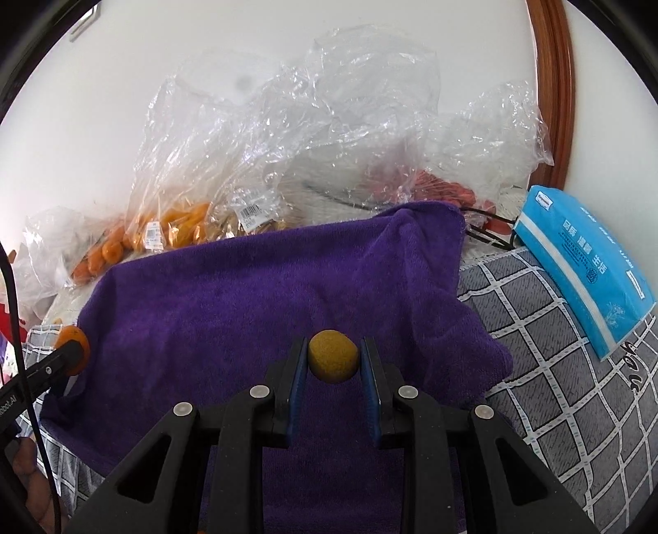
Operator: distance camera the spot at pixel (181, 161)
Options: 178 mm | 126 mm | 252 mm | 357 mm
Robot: 252 mm
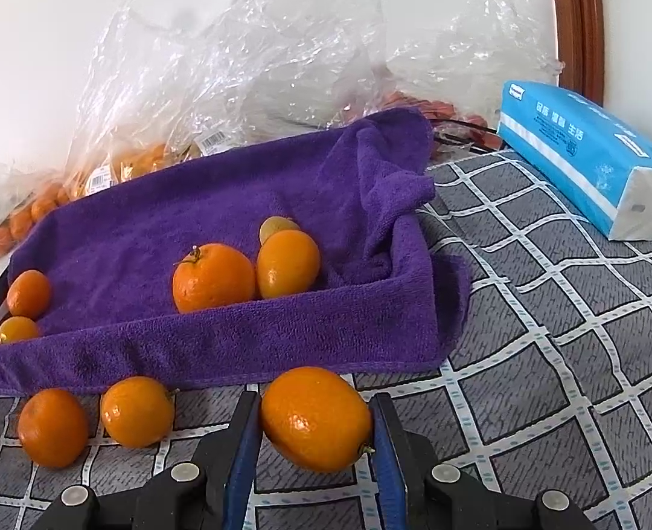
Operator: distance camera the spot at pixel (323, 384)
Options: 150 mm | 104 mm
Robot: 104 mm
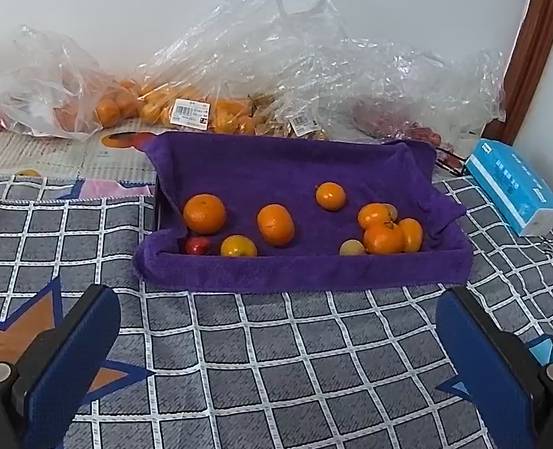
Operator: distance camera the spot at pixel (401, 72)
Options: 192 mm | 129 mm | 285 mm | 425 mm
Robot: 425 mm
